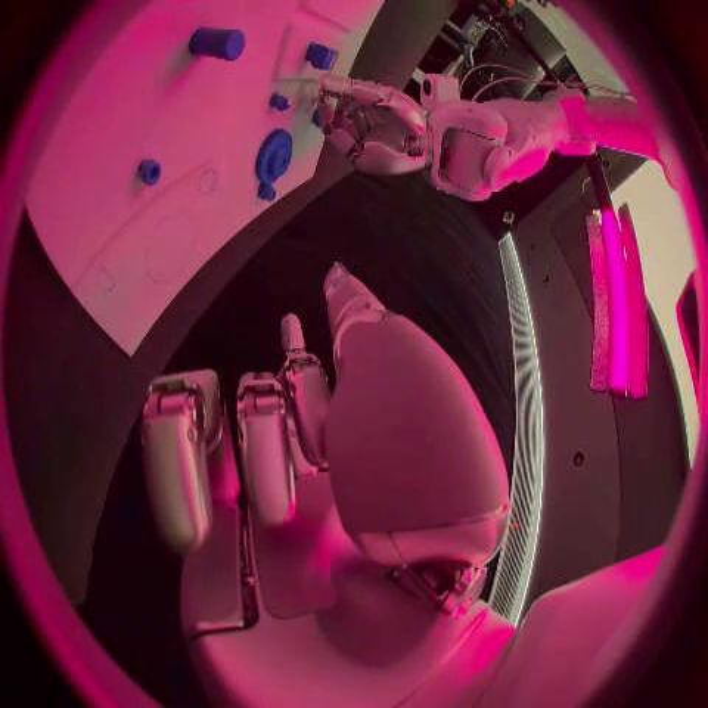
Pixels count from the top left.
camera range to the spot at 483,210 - 2.05 metres
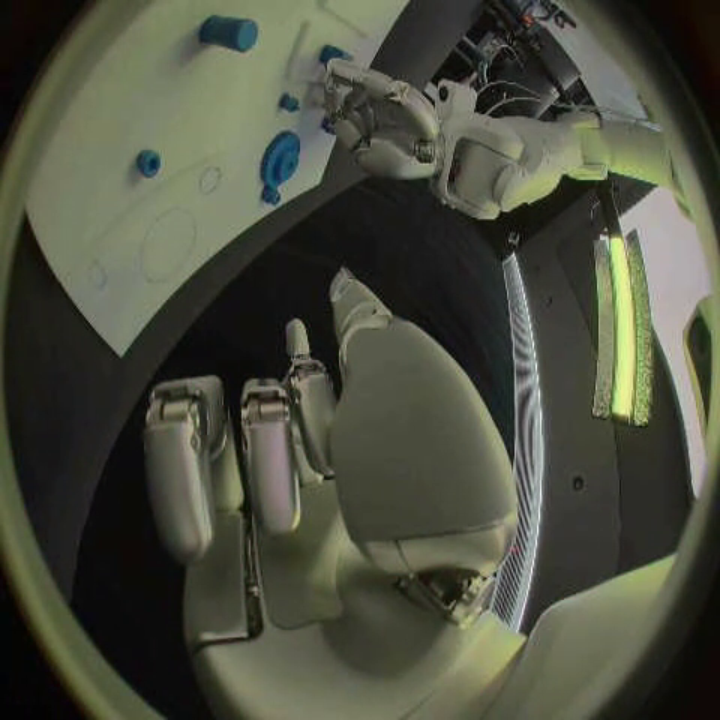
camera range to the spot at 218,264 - 0.25 metres
